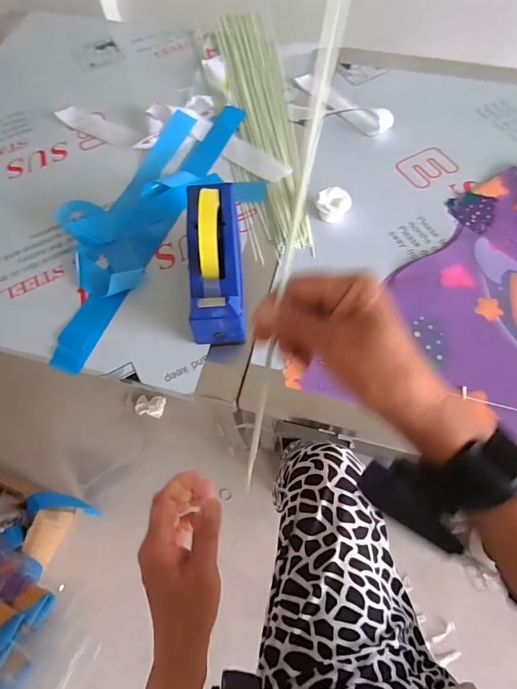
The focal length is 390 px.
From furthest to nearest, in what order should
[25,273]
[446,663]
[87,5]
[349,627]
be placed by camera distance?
[87,5]
[446,663]
[25,273]
[349,627]

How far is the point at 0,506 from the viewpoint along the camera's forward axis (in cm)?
72.9

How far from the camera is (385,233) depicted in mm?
604

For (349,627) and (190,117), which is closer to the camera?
(349,627)

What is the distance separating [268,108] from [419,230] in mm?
376

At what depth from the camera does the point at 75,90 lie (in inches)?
30.26

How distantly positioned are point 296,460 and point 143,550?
21.8 centimetres

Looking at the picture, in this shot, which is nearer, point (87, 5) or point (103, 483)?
point (103, 483)

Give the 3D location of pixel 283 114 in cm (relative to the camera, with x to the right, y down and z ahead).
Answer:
(4.6, -42.8, 72.0)

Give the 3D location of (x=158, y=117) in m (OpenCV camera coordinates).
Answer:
(-0.180, -0.410, 0.699)

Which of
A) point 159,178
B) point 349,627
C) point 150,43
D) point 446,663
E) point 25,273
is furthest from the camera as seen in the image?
point 150,43

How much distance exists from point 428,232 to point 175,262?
39.7 cm

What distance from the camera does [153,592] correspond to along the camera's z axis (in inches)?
11.54

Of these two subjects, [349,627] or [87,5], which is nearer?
[349,627]

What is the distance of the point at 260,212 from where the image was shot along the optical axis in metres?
0.625

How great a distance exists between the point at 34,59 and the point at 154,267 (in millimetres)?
595

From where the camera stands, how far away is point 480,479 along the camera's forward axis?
221mm

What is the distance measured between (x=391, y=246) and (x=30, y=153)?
65.8 cm

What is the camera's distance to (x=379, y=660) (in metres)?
0.344

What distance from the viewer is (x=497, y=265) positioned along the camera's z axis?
1.877ft

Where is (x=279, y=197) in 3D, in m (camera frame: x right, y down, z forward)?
(0.035, -0.240, 0.632)

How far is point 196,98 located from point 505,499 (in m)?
0.811

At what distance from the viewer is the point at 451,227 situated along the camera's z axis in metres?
0.610
